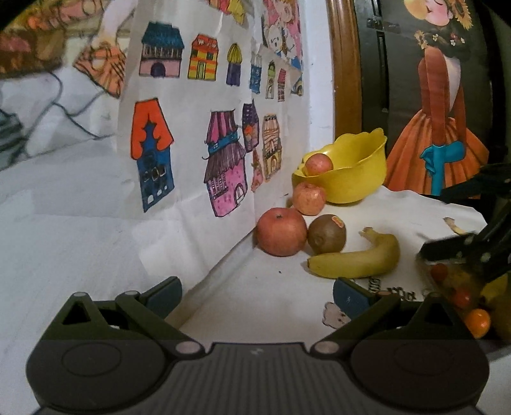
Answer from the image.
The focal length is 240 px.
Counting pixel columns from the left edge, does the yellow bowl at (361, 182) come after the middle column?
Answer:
yes
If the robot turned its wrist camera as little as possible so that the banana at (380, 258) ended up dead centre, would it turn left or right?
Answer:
right
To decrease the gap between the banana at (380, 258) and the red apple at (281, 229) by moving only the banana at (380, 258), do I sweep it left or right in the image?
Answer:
left
